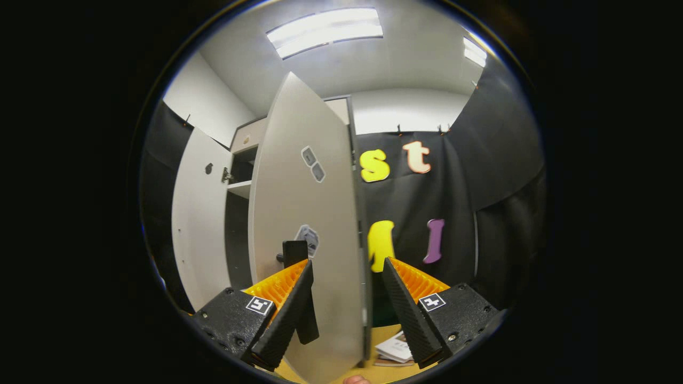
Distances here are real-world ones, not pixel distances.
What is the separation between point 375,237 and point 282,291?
2.493ft

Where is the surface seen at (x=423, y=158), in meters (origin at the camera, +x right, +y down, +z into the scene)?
(0.496, -0.317, 0.846)

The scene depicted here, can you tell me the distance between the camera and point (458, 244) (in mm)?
730

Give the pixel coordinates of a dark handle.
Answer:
[307, 326]

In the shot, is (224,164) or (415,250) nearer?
(224,164)

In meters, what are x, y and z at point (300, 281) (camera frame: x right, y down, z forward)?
(-0.032, 0.067, 0.107)

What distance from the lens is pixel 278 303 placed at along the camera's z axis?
0.244 feet

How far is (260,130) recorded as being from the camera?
48.2 centimetres

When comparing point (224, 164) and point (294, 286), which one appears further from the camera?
point (224, 164)

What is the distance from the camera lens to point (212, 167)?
386 millimetres

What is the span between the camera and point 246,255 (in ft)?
1.764

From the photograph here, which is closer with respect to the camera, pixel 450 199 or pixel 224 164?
pixel 224 164

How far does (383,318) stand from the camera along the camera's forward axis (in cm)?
68.7

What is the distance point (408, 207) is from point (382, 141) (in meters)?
0.487

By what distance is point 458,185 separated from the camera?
2.566 feet

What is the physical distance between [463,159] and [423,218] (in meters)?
0.569

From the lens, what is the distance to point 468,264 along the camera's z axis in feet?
2.250

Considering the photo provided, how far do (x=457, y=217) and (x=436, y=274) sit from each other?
1.307ft
